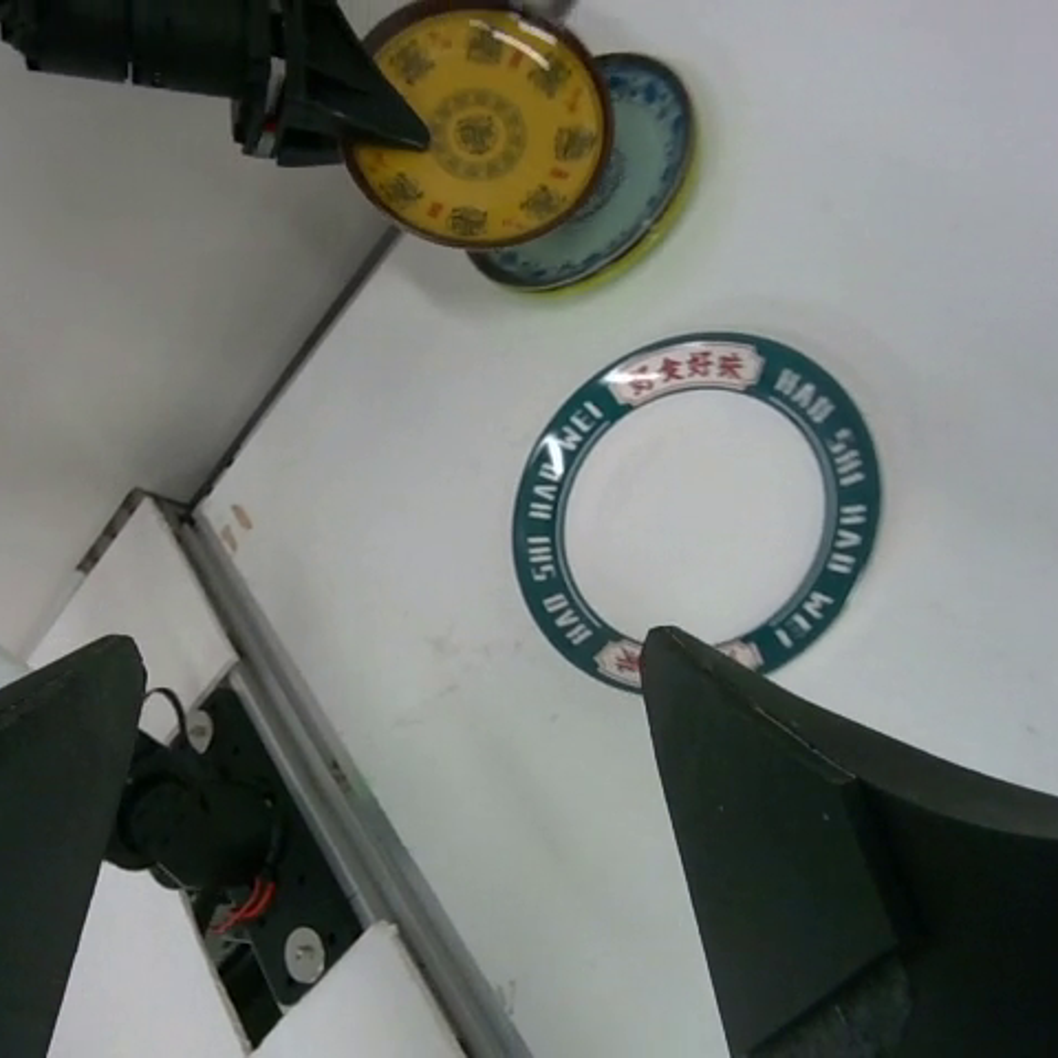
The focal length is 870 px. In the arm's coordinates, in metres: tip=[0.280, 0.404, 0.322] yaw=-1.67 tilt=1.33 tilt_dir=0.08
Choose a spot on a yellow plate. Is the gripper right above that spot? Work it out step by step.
Yellow plate: pixel (508, 89)
Spot straight below the gripper: (812, 794)
Offset right in the image ≈ -0.070 m
Offset up in the image ≈ 0.369 m
Image right, in the arm's axes = (cos(yaw), sin(yaw)) = (cos(-1.67), sin(-1.67)) = (-0.099, -0.995)
Image up, in the arm's axes = (-sin(yaw), cos(yaw)) = (0.995, -0.099)
Move = offset right × image right + offset up × image up = -0.070 × (-0.099, -0.995) + 0.369 × (0.995, -0.099) = (0.374, 0.033) m
Goal = tip + move = (0.280, 0.404) + (0.374, 0.033) = (0.654, 0.437) m
Length of the move = √(0.374² + 0.033²) = 0.375 m
Lined up (within 0.02 m)? 0.375 ≥ 0.02, so no
